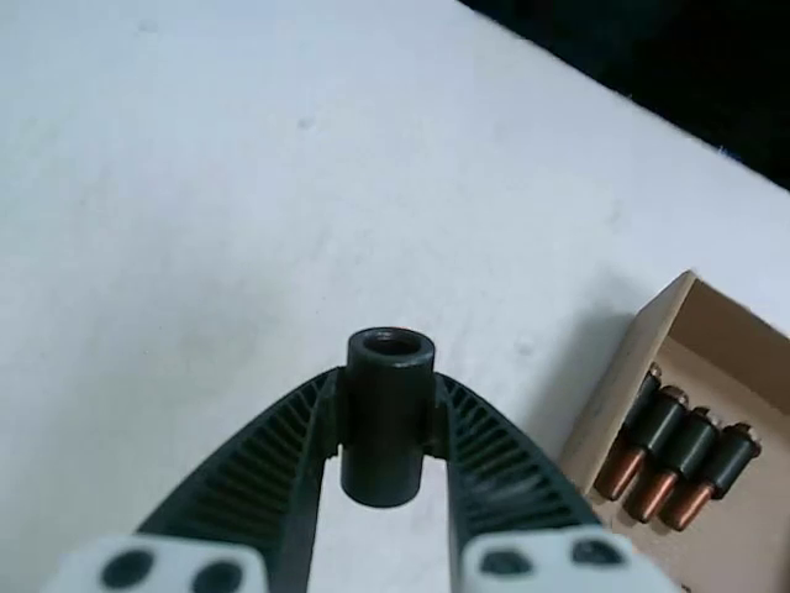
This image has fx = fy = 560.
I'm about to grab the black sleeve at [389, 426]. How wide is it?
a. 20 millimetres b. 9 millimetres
a

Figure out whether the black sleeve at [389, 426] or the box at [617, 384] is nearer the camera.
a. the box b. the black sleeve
b

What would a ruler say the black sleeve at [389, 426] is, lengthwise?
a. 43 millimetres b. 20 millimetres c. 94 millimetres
a

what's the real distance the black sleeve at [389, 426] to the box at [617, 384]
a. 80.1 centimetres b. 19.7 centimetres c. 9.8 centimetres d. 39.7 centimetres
b

